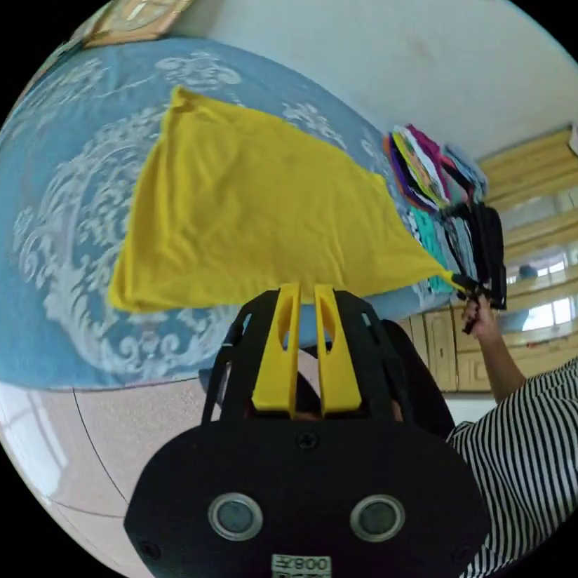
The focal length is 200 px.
**Give an estimate of the distance between the yellow short sleeve shirt at (248,209) and pixel (412,259). Use centimeters. Tell me briefly.**
62.1 centimeters or so.

**Give an estimate of the distance between pixel (264,287) and pixel (373,123). Use centimeters. Tell me briefly.**
152.1 centimeters or so.

**Give an estimate of the distance between pixel (135,295) and pixel (407,226). Use centimeters. Tell me briefly.**
104.7 centimeters or so.

**Give an estimate of the distance between pixel (176,301) and pixel (212,148). Use centimeters. Tell me briefly.**
31.7 centimeters or so.

**What is the depth value of the yellow short sleeve shirt at (248,209) in centimeters? Tell me briefly.**
Depth: 36.6 centimeters.

**Tell me how far into the scene pixel (407,226) sits, measured from the camera. Use centimeters. Answer in a sentence.**
It's roughly 83.2 centimeters from the lens.

**closer one? pixel (212,148) / pixel (176,301)
Tell me briefly.**
Pixel (176,301), by the look of it.

**More than 200 centimeters between the camera and pixel (373,123)? (Y/N)**
N

